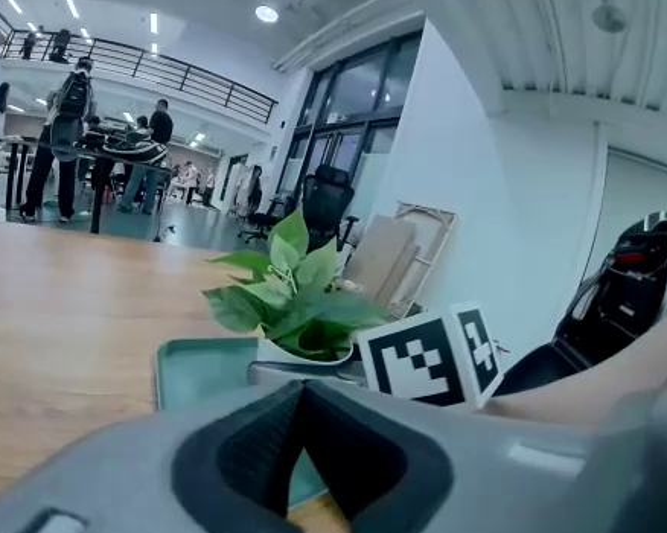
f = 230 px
Along the camera's viewing axis, the spot at [495, 311] is 6.2 ft out.
Along the camera's viewing axis, the spot at [242, 370] is 0.9 ft out.
Along the camera's viewing axis, the spot at [497, 325] is 6.2 ft out.
Along the camera's viewing axis, the spot at [442, 239] is 7.4 ft out.
Along the camera's viewing axis, the spot at [325, 204] is 7.4 ft out.
Along the camera's viewing axis, the spot at [392, 67] is 11.3 ft out.
